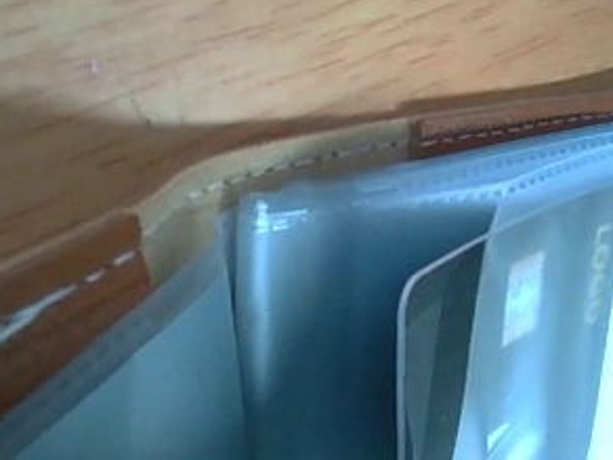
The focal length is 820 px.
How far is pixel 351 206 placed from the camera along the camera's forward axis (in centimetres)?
8.6

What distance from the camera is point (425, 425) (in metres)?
0.096

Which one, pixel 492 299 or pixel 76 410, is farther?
pixel 492 299

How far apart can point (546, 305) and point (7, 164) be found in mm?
70

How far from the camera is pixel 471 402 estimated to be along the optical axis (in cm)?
10.2

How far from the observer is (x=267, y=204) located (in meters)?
0.082

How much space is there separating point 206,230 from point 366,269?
0.060ft

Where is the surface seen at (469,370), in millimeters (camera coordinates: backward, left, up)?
(-100, -20, -18)

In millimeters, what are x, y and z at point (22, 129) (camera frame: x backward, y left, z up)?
(-69, 22, 8)

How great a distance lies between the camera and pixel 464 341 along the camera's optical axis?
98 mm

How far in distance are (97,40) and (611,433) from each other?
0.101 m

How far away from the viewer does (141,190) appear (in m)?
0.077

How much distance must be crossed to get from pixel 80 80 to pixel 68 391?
0.092 ft

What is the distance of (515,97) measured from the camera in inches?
4.10

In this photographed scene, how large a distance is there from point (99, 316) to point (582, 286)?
0.067 meters

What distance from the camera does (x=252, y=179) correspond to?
0.083 meters

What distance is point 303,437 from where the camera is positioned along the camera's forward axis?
9.1cm

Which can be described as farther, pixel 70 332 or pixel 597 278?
pixel 597 278

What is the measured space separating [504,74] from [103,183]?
0.052 m

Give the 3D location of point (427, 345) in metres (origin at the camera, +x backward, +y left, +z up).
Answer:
(-0.094, -0.014, -0.013)
